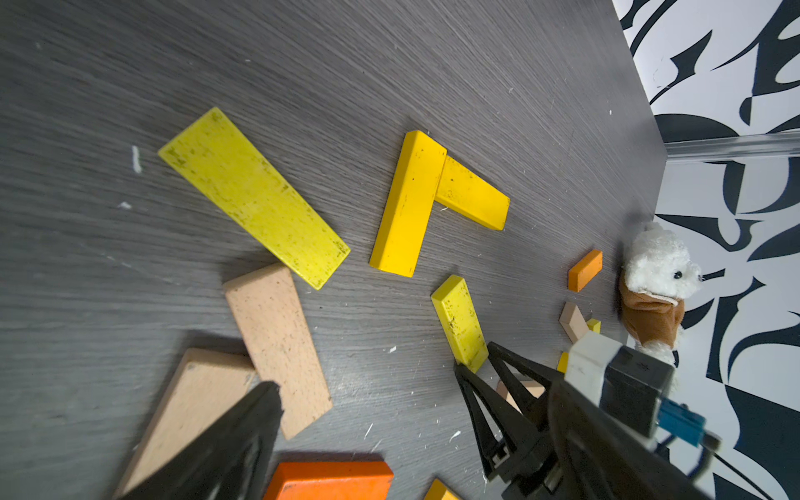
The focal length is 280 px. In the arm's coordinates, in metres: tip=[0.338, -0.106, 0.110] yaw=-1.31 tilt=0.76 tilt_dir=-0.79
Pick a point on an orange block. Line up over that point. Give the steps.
Orange block: pixel (329, 480)
Where the gripper would land: (307, 315)
Gap right in the picture ≈ 0.004 m
Gap up in the picture ≈ -0.100 m
Picture right, in the arm's axes = (cos(yaw), sin(yaw)) = (cos(-1.31), sin(-1.31)) = (0.258, -0.966)
Picture up, in the arm's axes = (-sin(yaw), cos(yaw)) = (0.966, 0.258)
Move = gap right × picture right + gap up × picture up = 0.004 × (0.258, -0.966) + (-0.100) × (0.966, 0.258) = (-0.096, -0.030) m
Target = tip + move = (0.338, -0.106) + (-0.096, -0.030) = (0.242, -0.136) m
Length of the move = √((-0.096)² + (-0.030)²) = 0.101 m
Already lined up (within 0.02 m)? 0.101 ≥ 0.02, so no
